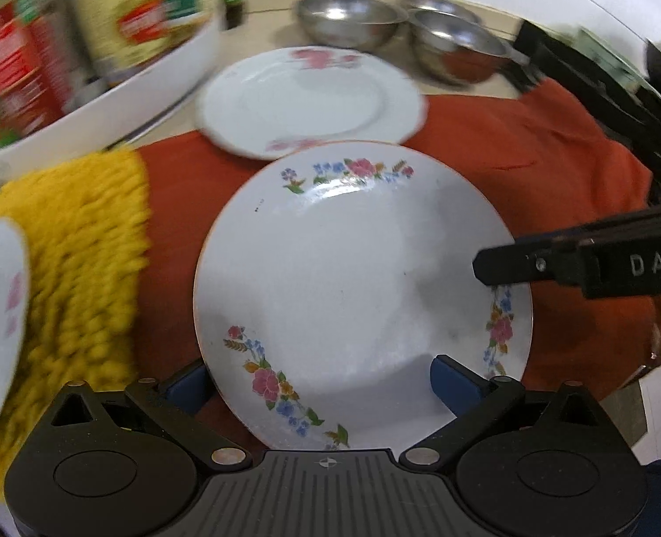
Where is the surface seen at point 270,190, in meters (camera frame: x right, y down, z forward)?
(-0.027, -0.035, 0.144)

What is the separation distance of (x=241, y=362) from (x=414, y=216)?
10.4 centimetres

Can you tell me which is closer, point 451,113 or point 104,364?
point 104,364

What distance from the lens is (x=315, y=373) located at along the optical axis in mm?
128

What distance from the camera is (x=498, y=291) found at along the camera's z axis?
14.2 cm

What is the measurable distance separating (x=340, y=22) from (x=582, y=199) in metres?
0.267

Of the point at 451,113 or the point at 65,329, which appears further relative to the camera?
the point at 451,113

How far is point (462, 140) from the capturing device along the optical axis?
235mm

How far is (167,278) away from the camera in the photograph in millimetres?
167

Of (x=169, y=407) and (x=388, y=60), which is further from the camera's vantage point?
(x=388, y=60)

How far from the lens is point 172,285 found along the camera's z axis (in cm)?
16.5

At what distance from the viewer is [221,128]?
20.6cm

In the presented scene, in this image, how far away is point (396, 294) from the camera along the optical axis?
14.8 cm

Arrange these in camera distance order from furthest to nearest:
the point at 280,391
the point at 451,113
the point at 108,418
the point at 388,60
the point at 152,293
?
the point at 388,60 > the point at 451,113 > the point at 152,293 > the point at 280,391 > the point at 108,418

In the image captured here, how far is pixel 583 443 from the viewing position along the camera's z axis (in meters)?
0.049

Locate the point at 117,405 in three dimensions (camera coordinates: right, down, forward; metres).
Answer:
(-0.061, 0.039, 0.074)

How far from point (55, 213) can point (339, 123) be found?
0.695 feet

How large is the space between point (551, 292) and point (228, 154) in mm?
233

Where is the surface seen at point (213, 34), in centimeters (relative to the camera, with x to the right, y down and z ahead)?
(-10.3, -21.1, 22.7)

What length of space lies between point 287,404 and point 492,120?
0.283 metres

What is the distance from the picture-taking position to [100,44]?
0.469ft

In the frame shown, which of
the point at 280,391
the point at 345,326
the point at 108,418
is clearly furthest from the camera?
the point at 345,326

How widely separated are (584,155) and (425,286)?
24.7 centimetres
